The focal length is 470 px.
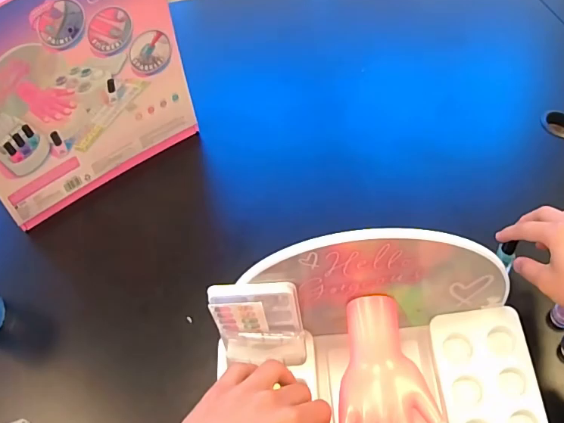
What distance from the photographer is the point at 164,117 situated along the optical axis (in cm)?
63.7

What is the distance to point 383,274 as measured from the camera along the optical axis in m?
0.354

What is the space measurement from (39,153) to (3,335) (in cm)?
23.5

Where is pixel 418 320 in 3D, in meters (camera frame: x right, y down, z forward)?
(0.127, 0.103, 0.418)

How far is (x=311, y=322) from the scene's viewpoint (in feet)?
1.451

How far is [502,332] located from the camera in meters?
0.389

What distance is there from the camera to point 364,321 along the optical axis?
0.385m

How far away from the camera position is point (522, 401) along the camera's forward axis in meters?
0.344

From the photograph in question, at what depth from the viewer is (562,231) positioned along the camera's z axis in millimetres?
351

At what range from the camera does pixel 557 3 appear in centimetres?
94.9

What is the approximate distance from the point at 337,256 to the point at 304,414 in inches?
4.60

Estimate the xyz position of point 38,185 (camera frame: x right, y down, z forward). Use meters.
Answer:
(-0.338, -0.037, 0.579)

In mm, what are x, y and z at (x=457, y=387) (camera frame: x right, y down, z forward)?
(148, 155, 366)

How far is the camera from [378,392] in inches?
13.72
